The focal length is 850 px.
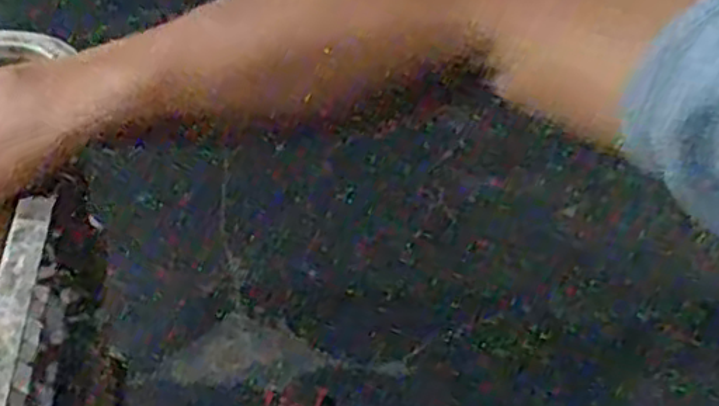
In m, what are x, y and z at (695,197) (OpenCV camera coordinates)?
(0.113, -0.001, 0.321)

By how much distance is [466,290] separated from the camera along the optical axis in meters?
0.374

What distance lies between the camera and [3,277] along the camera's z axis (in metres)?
0.317

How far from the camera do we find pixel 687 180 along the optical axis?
0.320m

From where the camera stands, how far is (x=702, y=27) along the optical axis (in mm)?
318

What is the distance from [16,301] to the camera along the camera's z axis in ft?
1.006

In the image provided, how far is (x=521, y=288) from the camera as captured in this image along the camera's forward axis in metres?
0.366

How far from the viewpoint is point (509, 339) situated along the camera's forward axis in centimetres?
37.5

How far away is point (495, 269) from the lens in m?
0.366

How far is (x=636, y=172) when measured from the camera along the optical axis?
329mm
